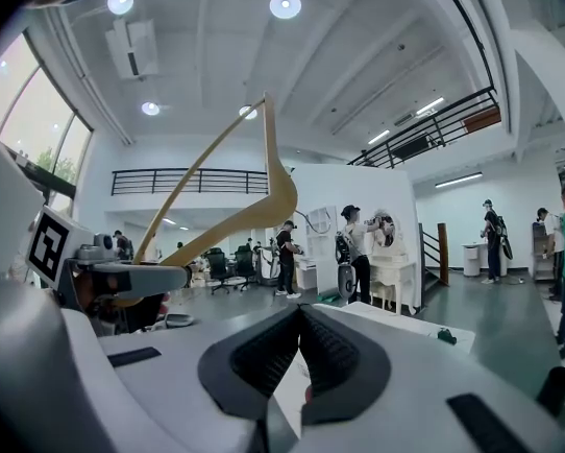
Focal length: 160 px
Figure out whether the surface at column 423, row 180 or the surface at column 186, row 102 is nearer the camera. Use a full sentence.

Checking the surface at column 186, row 102 against the surface at column 423, row 180, the one with less depth is the surface at column 423, row 180.

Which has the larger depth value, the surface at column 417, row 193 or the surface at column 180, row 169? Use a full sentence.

Between the surface at column 417, row 193 and the surface at column 180, row 169, the more distant from the lens is the surface at column 180, row 169.

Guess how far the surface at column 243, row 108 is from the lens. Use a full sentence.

The range from the camera to the surface at column 243, row 108 is 3.60 m.

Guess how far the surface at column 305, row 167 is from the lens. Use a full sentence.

The distance from the camera to the surface at column 305, row 167 is 4.04 m.

